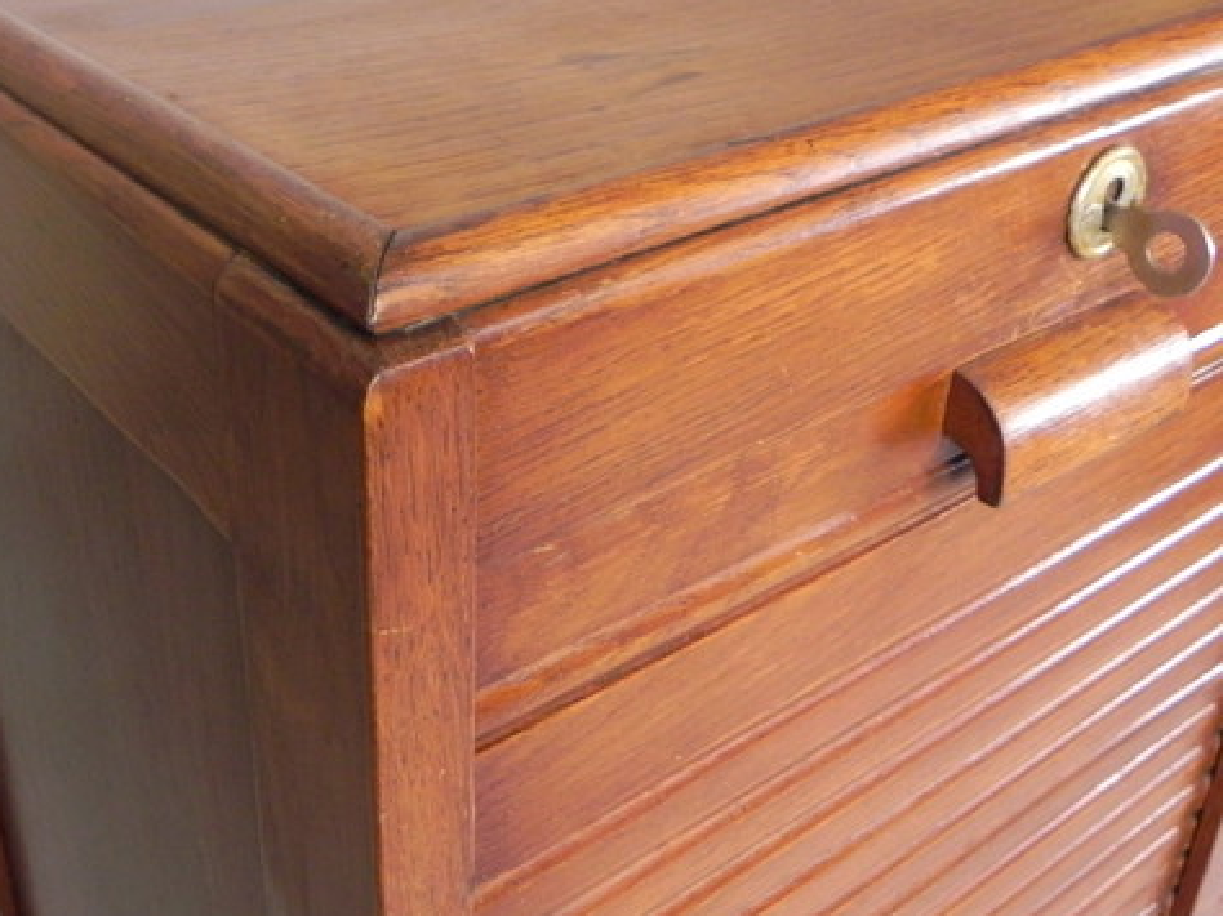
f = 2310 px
Q1. For this photo, is pixel (393, 509) or pixel (986, 279) closer to the camera?
Options: pixel (393, 509) | pixel (986, 279)
A1. pixel (393, 509)

Q2. Which is closer to the camera if you compare the carved handle grip and pixel (519, 372)?
Options: the carved handle grip | pixel (519, 372)
A2. pixel (519, 372)

Q3. How far does pixel (728, 574) lie from the point of view of this shot?
Options: 3.105 m | 0.677 m | 6.650 m | 1.450 m
A3. 0.677 m

Q4. Estimate the true distance between pixel (519, 372) and the carved handle grip at (1069, 393).
Options: 0.114 m | 0.209 m
A4. 0.209 m

